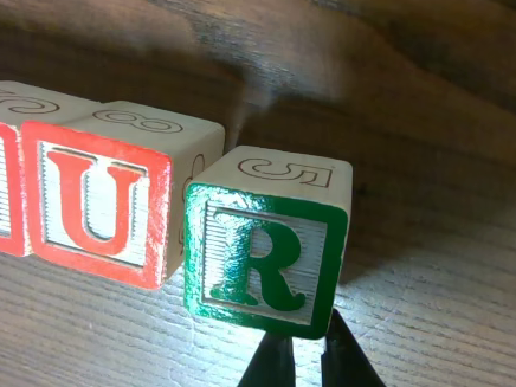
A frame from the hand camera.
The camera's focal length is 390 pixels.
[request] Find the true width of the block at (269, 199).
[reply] approximately 2.9 cm
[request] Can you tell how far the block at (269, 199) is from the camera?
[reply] approximately 6.7 cm
